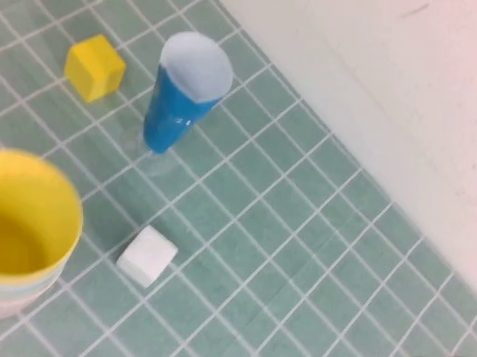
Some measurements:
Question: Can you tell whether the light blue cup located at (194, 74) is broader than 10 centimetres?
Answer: no

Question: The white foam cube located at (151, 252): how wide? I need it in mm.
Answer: ~46 millimetres

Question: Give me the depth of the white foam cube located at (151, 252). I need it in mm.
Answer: ~478 millimetres

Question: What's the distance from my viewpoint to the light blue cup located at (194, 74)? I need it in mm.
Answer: ~449 millimetres

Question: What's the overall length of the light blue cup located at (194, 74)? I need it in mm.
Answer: ~87 millimetres

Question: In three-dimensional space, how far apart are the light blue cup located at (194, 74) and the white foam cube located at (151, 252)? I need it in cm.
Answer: ~14.4 centimetres

